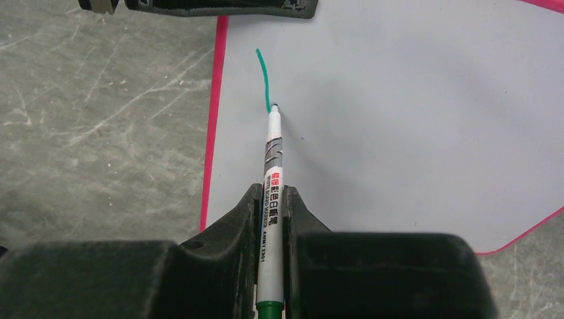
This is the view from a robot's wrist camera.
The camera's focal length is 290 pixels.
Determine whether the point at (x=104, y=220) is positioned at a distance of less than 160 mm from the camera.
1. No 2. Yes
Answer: 1
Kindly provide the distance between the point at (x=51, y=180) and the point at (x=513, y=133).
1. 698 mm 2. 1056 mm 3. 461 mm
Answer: 3
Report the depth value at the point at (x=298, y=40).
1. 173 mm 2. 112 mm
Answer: 1
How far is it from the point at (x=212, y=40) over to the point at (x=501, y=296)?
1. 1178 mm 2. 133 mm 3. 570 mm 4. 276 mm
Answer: 3
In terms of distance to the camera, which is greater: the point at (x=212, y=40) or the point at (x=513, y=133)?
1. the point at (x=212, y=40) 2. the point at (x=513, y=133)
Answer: 1
